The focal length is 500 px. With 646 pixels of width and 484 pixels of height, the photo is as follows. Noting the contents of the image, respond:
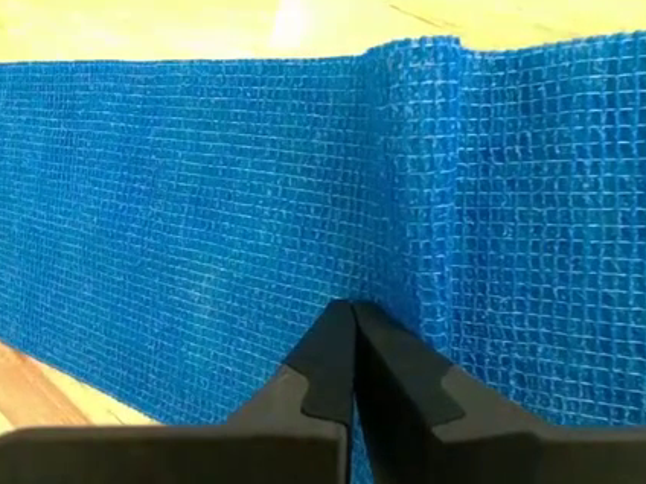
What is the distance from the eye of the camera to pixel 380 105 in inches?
3.78

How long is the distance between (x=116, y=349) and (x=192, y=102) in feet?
0.235

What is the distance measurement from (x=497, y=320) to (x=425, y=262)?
17 millimetres

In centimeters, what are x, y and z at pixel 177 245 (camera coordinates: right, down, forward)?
(-3.8, 0.1, 12.8)

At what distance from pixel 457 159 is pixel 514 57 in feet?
0.066

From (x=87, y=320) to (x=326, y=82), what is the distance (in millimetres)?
98

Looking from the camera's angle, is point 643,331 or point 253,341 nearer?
point 643,331

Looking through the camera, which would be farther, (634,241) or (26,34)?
(26,34)

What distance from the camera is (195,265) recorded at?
0.125m

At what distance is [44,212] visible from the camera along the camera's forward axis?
5.96 inches

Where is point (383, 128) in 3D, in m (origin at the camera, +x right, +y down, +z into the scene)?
(0.012, -0.022, 0.096)

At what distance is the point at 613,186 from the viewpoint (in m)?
0.084

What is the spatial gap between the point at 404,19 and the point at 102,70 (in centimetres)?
8.6

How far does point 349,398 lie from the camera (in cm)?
6.6

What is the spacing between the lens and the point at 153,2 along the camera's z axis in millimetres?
120

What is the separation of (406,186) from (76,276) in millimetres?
105

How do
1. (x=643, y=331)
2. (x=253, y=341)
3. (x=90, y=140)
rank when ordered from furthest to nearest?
(x=90, y=140), (x=253, y=341), (x=643, y=331)

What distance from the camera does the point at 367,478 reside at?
0.331ft

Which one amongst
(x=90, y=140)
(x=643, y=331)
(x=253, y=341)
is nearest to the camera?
(x=643, y=331)

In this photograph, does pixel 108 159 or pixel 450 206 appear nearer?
pixel 450 206

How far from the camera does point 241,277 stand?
119 millimetres

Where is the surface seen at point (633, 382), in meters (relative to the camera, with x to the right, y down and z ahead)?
(0.052, 0.024, 0.084)

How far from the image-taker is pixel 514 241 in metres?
0.091
